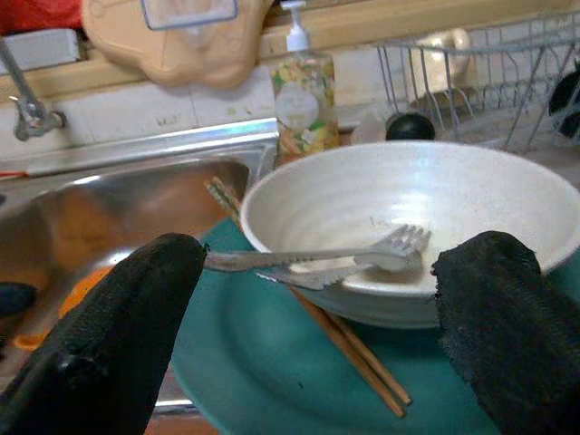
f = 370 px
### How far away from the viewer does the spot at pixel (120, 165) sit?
about 58.4 centimeters

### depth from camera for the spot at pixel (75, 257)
about 56.6 centimeters

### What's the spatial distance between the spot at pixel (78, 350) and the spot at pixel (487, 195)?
about 22.5 centimeters

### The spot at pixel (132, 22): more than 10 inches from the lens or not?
yes

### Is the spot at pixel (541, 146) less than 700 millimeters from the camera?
yes

